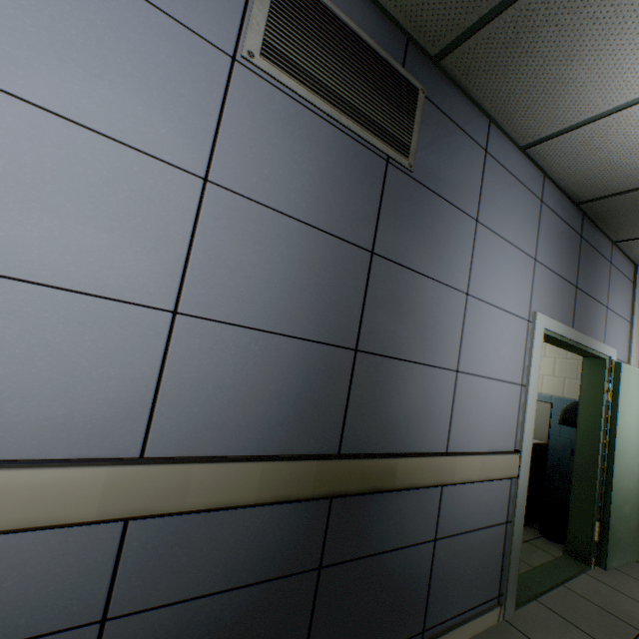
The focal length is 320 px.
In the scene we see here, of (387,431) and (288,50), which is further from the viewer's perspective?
(387,431)

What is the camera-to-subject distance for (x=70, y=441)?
94cm

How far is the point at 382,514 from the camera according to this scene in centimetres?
163

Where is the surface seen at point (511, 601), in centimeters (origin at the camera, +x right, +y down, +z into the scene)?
(136, 200, 227)

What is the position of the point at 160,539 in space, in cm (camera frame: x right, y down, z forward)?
(-53, 74, 107)

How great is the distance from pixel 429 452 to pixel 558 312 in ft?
6.14

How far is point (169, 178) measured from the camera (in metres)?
1.08

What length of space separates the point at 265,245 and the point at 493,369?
1792mm

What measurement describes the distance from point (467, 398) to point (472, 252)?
0.93 m

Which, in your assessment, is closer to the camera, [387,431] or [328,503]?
[328,503]

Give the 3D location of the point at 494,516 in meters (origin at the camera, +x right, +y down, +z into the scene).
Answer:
(1.21, 1.36, 2.20)

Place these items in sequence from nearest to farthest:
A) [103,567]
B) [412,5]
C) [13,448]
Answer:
[13,448], [103,567], [412,5]

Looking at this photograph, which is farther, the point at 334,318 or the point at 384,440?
the point at 384,440

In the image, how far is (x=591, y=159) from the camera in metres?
2.29

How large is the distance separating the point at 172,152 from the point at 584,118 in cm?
241

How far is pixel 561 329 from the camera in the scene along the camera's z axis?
8.83ft

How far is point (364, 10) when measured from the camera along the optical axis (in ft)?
5.07

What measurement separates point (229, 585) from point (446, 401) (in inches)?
55.1

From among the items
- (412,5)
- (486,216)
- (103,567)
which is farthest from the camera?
(486,216)

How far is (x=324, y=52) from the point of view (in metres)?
1.41

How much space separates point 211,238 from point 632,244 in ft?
14.1

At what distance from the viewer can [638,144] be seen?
82.4 inches

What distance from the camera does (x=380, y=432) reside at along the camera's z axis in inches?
63.6
